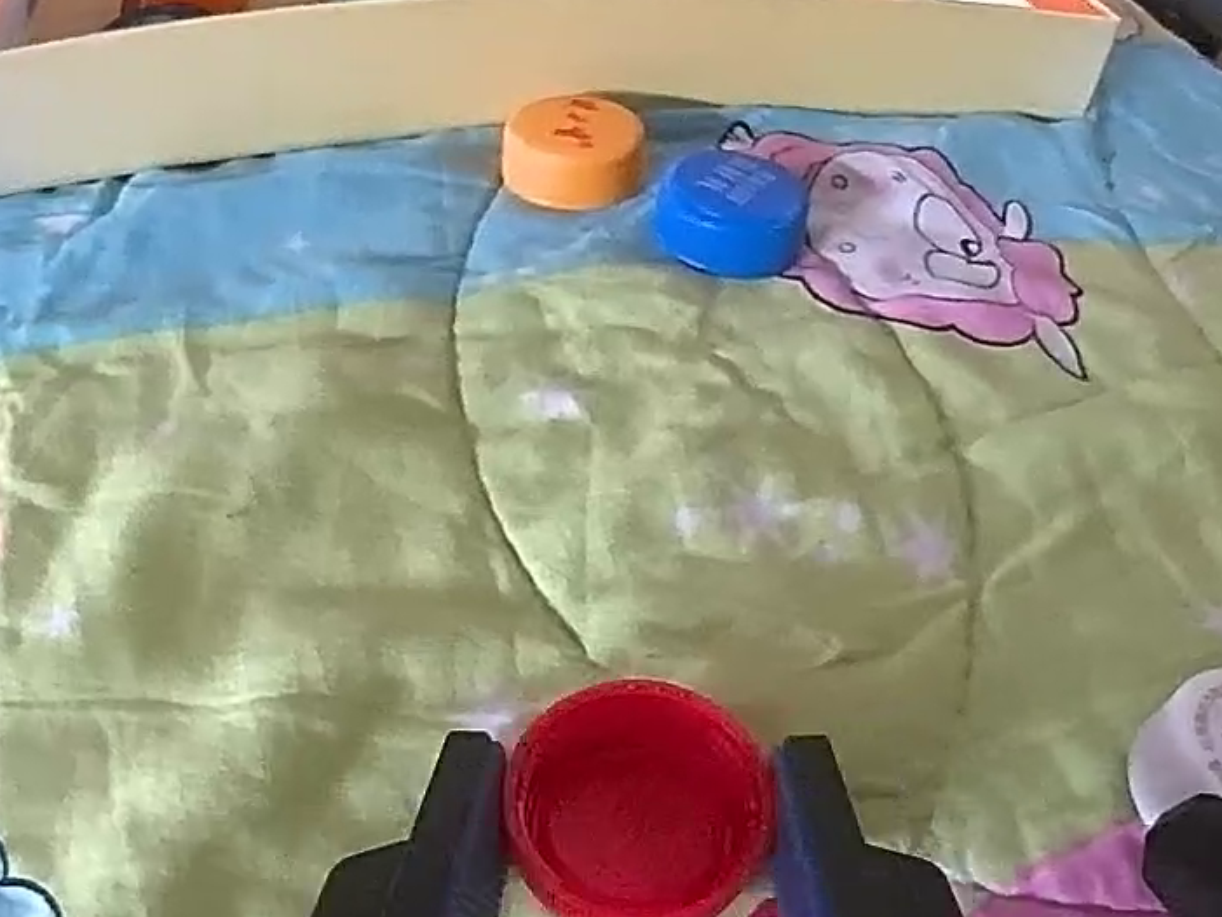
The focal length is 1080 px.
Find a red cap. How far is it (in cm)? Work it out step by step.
Pixel: (642, 799)
Opposite edges: (542, 714), (729, 901)
Apparent size = √((729 − 542)² + (901 − 714)²) = 264 px
Actual size ≈ 3.0 cm
Depth = focal length × actual size ÷ apparent size = 1080 × 3.0 ÷ 264 = 12.3 cm
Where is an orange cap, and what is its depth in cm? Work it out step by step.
Pixel: (574, 154)
Opposite edges: (502, 152), (642, 152)
Apparent size = 642 − 502 = 140 px
Actual size ≈ 2.8 cm
Depth = focal length × actual size ÷ apparent size = 1080 × 2.8 ÷ 140 = 21.6 cm
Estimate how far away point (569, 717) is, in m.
0.12
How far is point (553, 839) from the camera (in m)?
0.12
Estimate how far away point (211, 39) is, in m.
0.19
